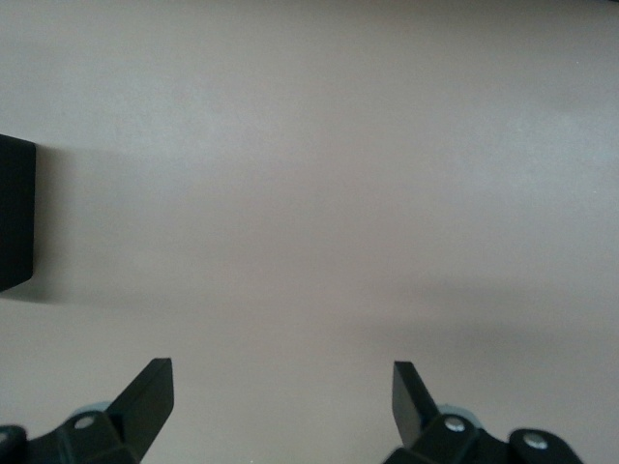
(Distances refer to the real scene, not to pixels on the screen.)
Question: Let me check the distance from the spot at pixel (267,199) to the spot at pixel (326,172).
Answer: about 101mm

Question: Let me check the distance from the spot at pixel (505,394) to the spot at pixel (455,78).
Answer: about 510mm

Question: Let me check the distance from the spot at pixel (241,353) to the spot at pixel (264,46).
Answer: about 483mm

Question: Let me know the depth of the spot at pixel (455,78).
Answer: about 557mm

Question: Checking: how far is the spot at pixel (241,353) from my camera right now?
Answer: about 614mm

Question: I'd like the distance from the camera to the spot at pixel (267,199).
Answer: about 585mm

